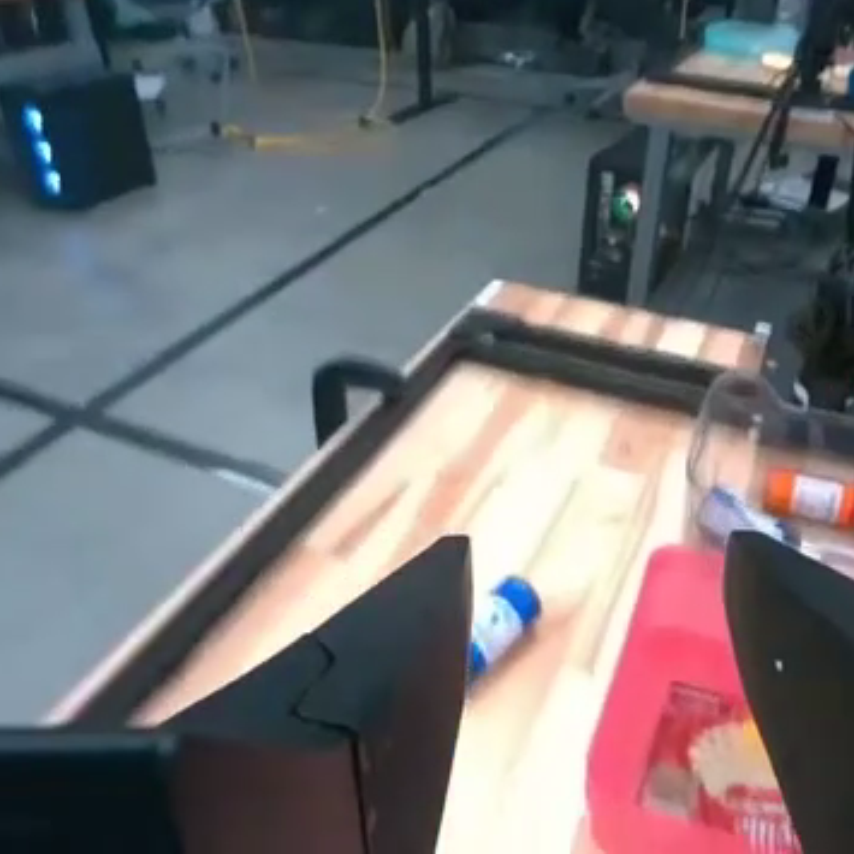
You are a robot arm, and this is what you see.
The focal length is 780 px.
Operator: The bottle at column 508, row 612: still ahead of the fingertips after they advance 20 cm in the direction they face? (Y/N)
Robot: Y
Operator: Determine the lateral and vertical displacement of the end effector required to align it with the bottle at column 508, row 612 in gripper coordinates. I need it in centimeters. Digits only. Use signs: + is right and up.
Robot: -3.0, -23.4
